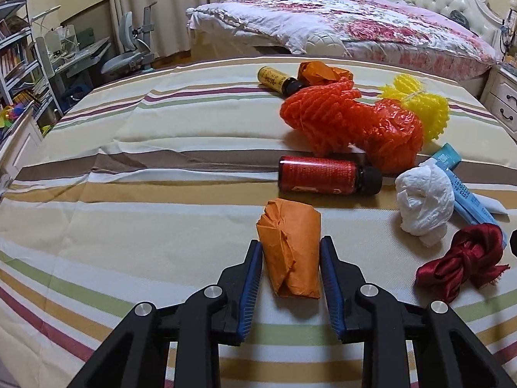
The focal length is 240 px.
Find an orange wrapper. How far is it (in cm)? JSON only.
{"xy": [321, 72], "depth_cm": 19.6}
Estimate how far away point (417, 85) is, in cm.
19.6
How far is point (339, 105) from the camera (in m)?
0.147
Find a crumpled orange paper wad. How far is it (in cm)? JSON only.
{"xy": [291, 242], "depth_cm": 11.4}
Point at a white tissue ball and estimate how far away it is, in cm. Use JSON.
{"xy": [425, 199], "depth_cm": 12.5}
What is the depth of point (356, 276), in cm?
8.7
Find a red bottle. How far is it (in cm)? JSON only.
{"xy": [325, 180], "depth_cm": 15.2}
